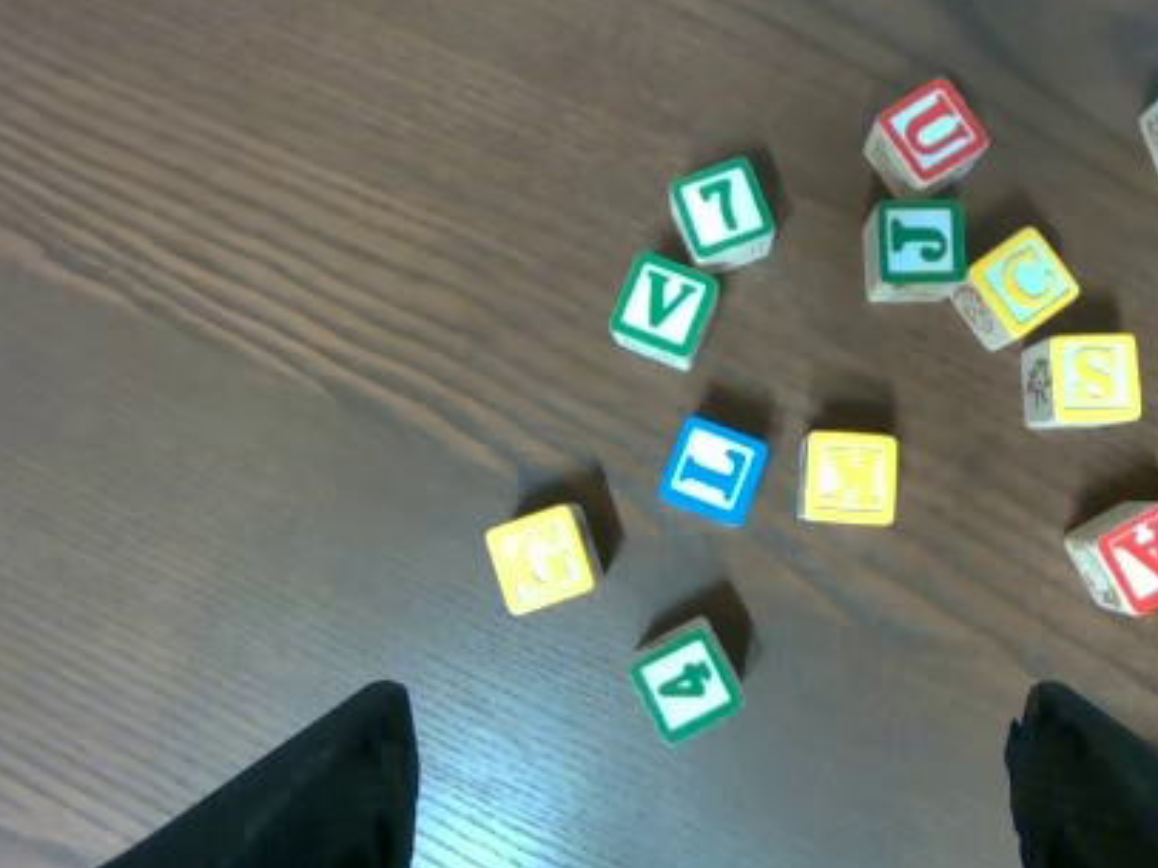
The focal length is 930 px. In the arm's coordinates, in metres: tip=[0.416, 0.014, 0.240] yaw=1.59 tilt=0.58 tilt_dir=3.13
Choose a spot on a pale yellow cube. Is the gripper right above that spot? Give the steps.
Pale yellow cube: at (1082, 379)
Spot straight below the gripper: (687, 585)
Error right in the picture: about 0.134 m
Error up in the picture: about 0.072 m
Picture right, in the arm's axes = (cos(yaw), sin(yaw)) = (cos(1.59), sin(1.59)) = (-0.019, 1.000)
Picture up, in the arm's axes = (-sin(yaw), cos(yaw)) = (-1.000, -0.019)
Move = error right * picture right + error up * picture up = 0.134 * (-0.019, 1.000) + 0.072 * (-1.000, -0.019) = (-0.075, 0.133) m
Goal = tip + move = (0.416, 0.014) + (-0.075, 0.133) = (0.341, 0.147) m
Distance to move = sqrt((-0.075)^2 + 0.133^2) = 0.153 m
Lined up (within 0.02 m)? 0.153 >= 0.02, so no
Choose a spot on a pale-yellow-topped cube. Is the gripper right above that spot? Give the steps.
Pale-yellow-topped cube: at (544, 556)
Spot straight below the gripper: (687, 585)
Error right in the picture: about -0.048 m
Error up in the picture: about 0.011 m
Picture right, in the arm's axes = (cos(yaw), sin(yaw)) = (cos(1.59), sin(1.59)) = (-0.019, 1.000)
Picture up, in the arm's axes = (-sin(yaw), cos(yaw)) = (-1.000, -0.019)
Move = error right * picture right + error up * picture up = -0.048 * (-0.019, 1.000) + 0.011 * (-1.000, -0.019) = (-0.010, -0.048) m
Goal = tip + move = (0.416, 0.014) + (-0.010, -0.048) = (0.406, -0.034) m
Distance to move = sqrt((-0.010)^2 + (-0.048)^2) = 0.049 m
Lined up (within 0.02 m)? 0.049 >= 0.02, so no
